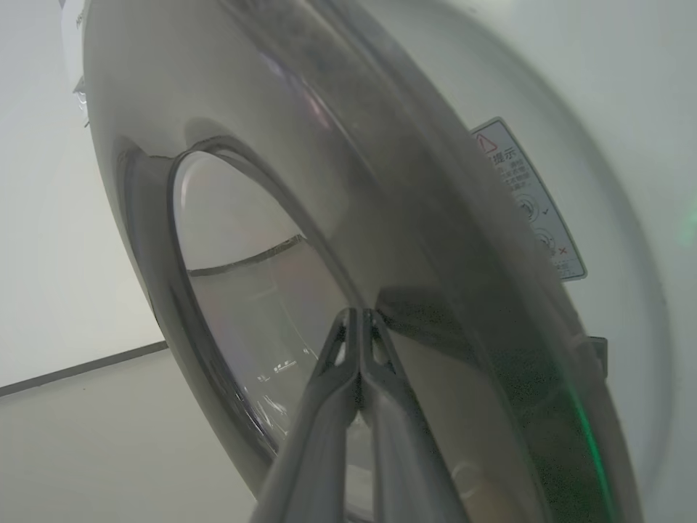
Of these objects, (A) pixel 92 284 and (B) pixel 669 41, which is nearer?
(B) pixel 669 41

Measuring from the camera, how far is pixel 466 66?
0.546ft

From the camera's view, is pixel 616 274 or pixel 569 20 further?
pixel 616 274

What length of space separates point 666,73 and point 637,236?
0.062m

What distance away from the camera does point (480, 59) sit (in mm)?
161

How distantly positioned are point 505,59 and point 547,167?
49 millimetres

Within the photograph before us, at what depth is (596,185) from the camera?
0.494ft

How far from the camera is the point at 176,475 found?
35.31 inches

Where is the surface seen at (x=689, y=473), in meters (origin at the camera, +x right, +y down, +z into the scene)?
(0.158, 0.098, 0.151)

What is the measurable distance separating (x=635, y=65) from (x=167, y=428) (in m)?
1.330

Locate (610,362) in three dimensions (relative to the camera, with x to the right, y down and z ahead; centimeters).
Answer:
(12.8, 4.9, 17.0)

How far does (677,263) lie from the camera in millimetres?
136

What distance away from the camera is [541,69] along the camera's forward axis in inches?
5.74

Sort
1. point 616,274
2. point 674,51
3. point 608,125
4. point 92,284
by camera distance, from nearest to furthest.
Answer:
point 674,51 < point 608,125 < point 616,274 < point 92,284

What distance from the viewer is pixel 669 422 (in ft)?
0.519

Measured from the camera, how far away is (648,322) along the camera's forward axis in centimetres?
15.5

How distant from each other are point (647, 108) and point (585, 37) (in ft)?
0.104
